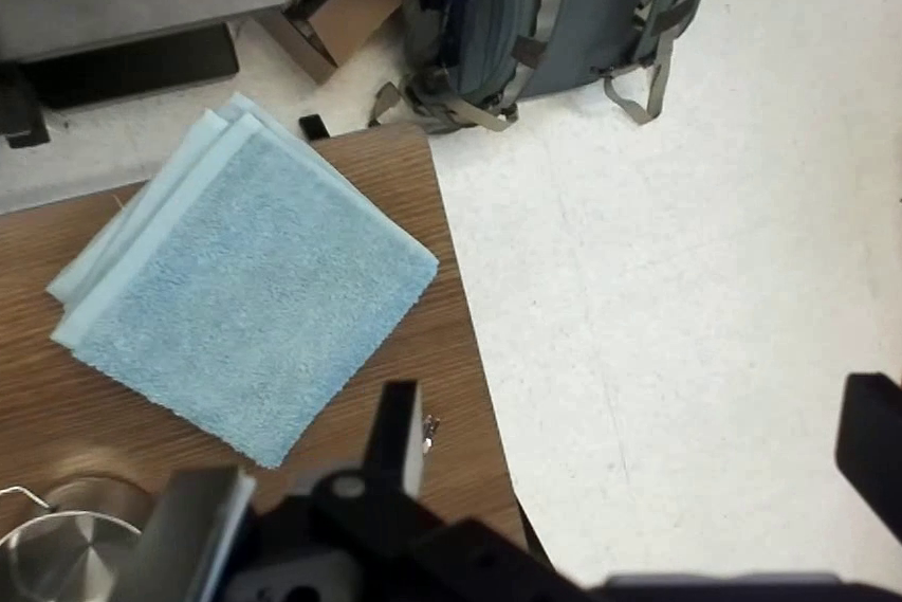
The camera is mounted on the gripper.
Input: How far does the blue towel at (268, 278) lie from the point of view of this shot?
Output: 18.5 in
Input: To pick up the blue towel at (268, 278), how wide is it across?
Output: 5.8 in
